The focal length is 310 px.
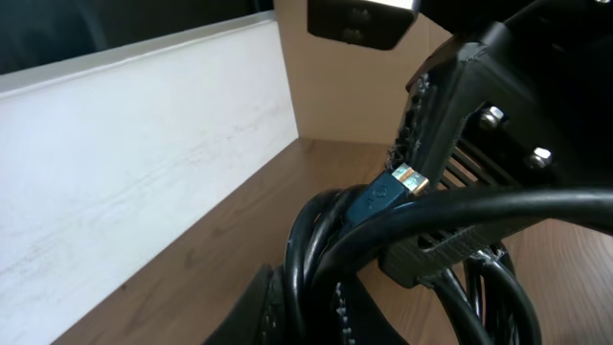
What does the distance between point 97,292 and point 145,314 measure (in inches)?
4.34

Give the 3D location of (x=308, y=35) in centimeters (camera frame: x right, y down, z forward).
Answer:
(0.0, -37.7, 85.5)

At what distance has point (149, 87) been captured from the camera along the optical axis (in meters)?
0.590

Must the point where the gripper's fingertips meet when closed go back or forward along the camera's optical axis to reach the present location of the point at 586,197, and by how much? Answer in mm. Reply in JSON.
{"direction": "back", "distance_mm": 30}

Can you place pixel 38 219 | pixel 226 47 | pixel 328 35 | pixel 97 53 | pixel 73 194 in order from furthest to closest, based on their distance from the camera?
1. pixel 226 47
2. pixel 97 53
3. pixel 73 194
4. pixel 38 219
5. pixel 328 35

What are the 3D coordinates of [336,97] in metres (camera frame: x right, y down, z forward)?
(0.082, -0.220, 0.909)

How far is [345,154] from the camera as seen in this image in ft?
2.931

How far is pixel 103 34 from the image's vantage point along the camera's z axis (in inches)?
21.99

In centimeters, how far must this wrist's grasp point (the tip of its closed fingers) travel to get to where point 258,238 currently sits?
55.7

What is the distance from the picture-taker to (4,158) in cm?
42.3

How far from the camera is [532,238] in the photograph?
1.703 feet

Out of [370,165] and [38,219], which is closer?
[38,219]

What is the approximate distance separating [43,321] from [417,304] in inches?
22.43

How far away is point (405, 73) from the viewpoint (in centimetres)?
78.2

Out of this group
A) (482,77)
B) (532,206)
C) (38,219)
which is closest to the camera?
(532,206)

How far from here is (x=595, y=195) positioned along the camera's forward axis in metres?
0.065

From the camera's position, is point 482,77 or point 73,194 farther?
point 73,194

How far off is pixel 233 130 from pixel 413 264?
0.728m

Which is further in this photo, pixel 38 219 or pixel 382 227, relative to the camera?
pixel 38 219

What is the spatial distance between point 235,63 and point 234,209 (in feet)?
1.177

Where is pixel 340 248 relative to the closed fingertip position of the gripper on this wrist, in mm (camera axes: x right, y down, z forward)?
(9, -13, -12)

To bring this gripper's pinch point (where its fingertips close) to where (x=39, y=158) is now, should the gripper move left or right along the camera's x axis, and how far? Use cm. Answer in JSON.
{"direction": "left", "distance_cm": 39.7}

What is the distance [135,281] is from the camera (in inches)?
22.79

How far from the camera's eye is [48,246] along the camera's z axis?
47.3 cm

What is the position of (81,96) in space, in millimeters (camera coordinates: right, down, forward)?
(-364, -123, 494)

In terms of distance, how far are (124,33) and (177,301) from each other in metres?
0.505

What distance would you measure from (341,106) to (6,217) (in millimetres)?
755
